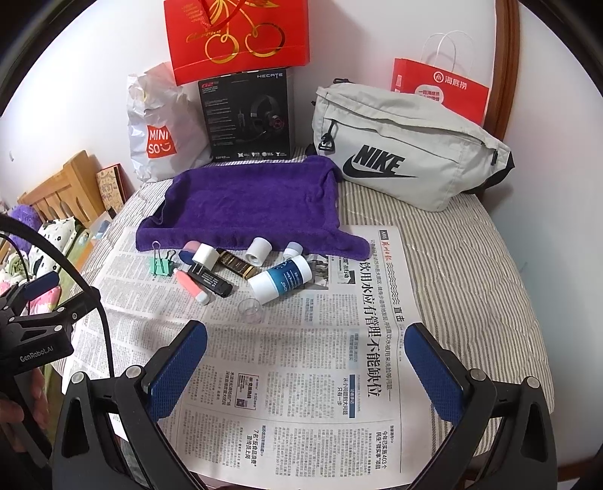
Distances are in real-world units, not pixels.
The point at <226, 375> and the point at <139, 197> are 53 cm apart.
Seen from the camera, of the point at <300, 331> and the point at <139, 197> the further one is the point at <139, 197>.
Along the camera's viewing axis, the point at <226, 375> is 22 cm out.
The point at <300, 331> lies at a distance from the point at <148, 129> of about 56 cm.
